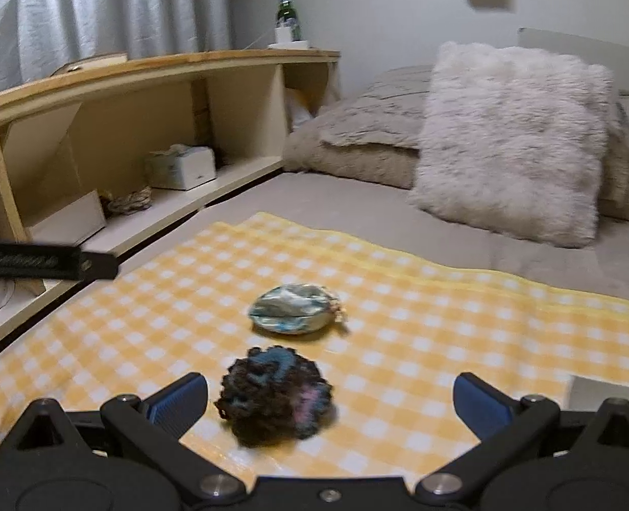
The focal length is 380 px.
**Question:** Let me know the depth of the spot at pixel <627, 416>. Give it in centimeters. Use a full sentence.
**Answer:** The spot at pixel <627, 416> is at a depth of 6 centimeters.

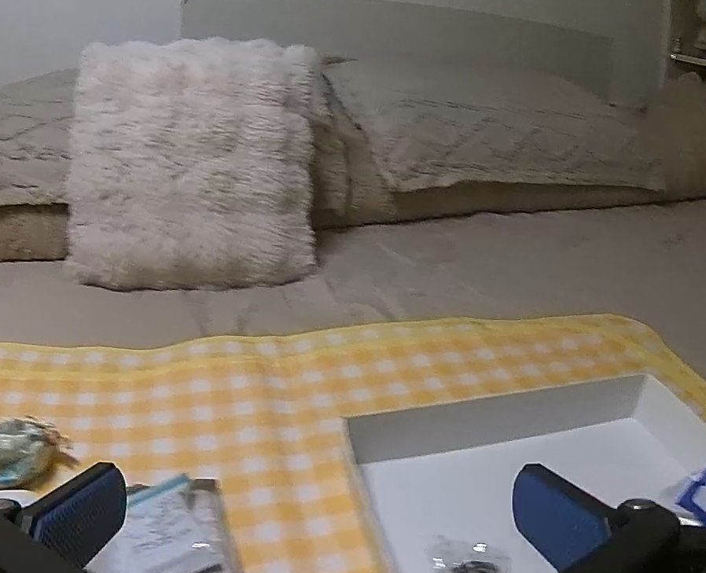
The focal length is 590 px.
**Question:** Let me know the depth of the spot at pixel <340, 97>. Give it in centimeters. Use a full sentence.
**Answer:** The spot at pixel <340, 97> is at a depth of 113 centimeters.

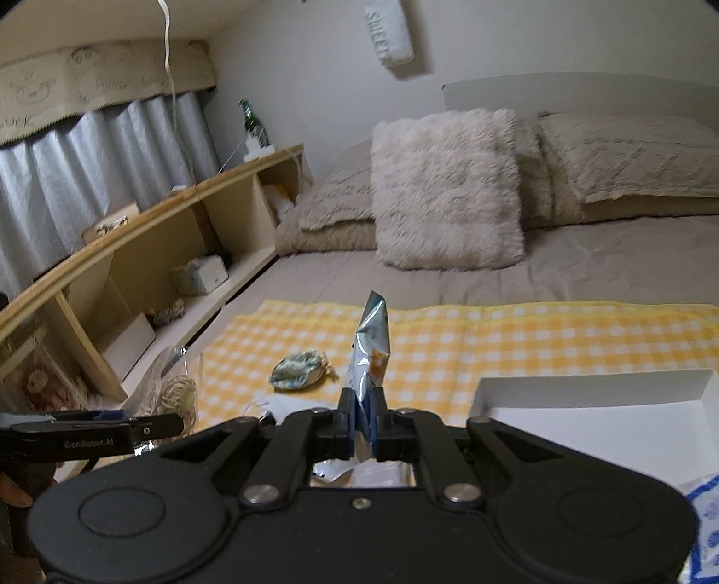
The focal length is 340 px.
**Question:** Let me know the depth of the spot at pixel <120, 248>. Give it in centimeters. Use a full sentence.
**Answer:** The spot at pixel <120, 248> is at a depth of 76 centimeters.

